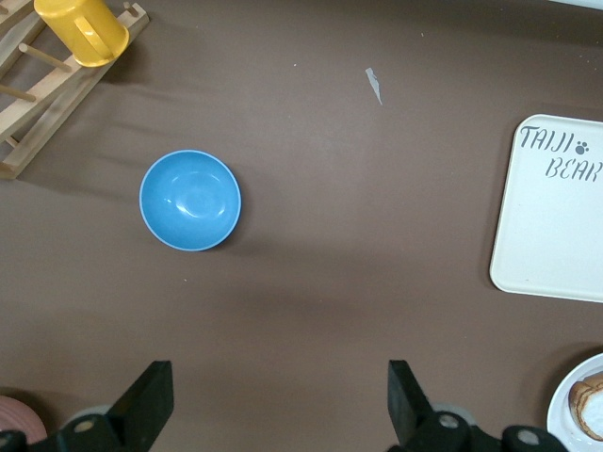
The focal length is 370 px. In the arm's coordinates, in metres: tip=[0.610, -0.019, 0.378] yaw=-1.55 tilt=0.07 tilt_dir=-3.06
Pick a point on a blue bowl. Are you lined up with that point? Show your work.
Blue bowl: pixel (190, 200)
Going straight down, the gripper lands at: (296, 232)
Error right in the image ~ -0.152 m
Error up in the image ~ 0.052 m
Image right, in the arm's axes = (cos(yaw), sin(yaw)) = (cos(-1.55), sin(-1.55)) = (0.021, -1.000)
Image up, in the arm's axes = (-sin(yaw), cos(yaw)) = (1.000, 0.021)
Move = error right * image right + error up * image up = -0.152 * (0.021, -1.000) + 0.052 * (1.000, 0.021) = (0.049, 0.153) m
New position = tip + move = (0.610, -0.019) + (0.049, 0.153) = (0.659, 0.134) m
Length of the move = sqrt(0.049**2 + 0.153**2) = 0.161 m
Lined up (within 0.02 m)? 0.161 >= 0.02, so no
